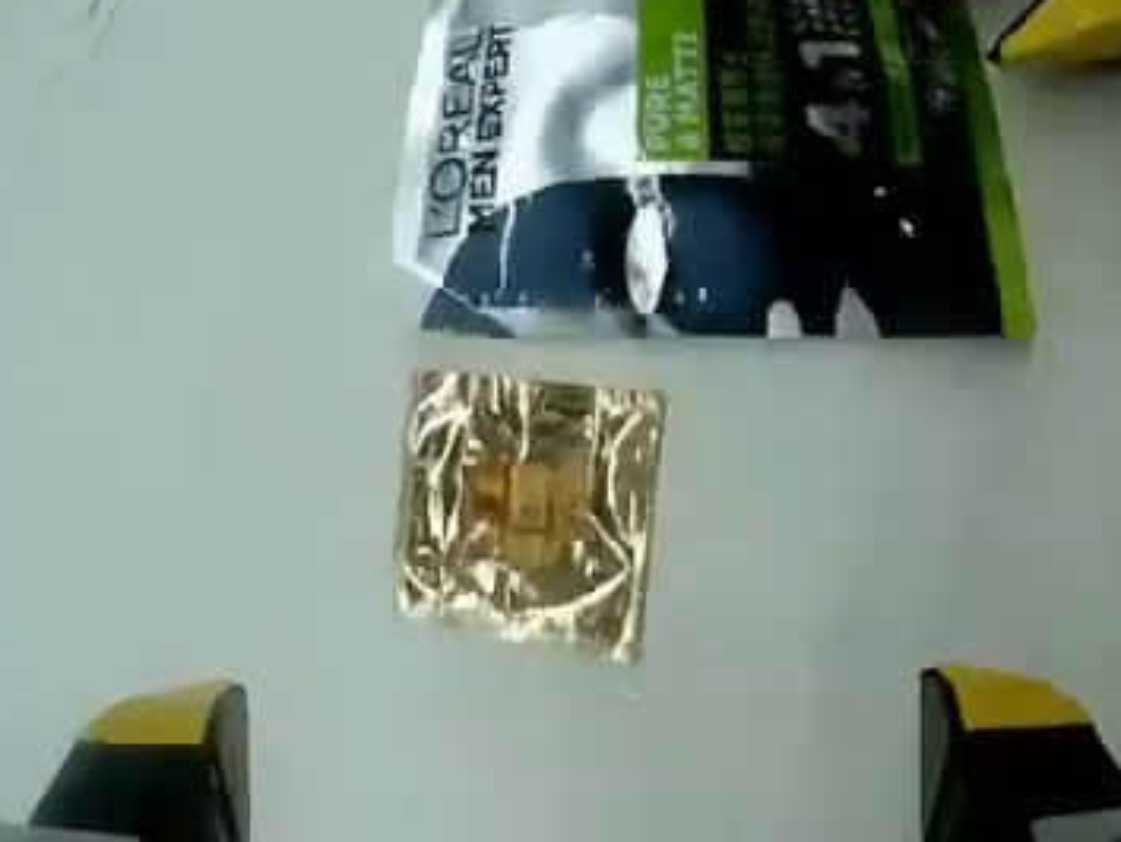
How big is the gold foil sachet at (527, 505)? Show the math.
Real size ≈ 6.3 cm
Edges: (514, 640), (539, 382)
Size in pixels = √((539 - 514)² + (640 - 382)²) = 259 px
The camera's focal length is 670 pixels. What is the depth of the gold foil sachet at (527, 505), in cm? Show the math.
Distance = focal length · real size / size in pixels = 670 · 6.3 / 259 = 16.3 cm
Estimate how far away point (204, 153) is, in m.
0.194
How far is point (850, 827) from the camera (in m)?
0.128
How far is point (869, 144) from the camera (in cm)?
14.4
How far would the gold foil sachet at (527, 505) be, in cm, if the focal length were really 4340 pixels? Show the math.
Distance = focal length · real size / size in pixels = 4340 · 6.3 / 259 = 105.6 cm
